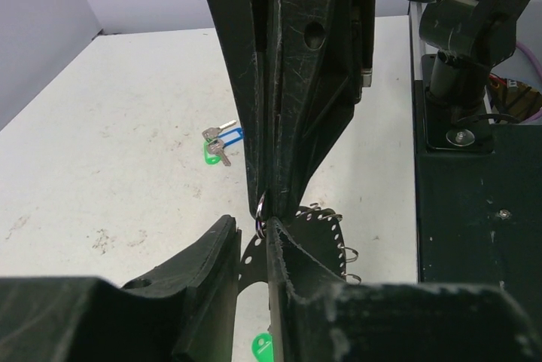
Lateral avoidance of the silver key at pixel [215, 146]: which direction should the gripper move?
right
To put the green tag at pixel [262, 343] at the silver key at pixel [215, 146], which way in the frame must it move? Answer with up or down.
up
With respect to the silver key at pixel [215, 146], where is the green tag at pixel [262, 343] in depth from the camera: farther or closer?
closer
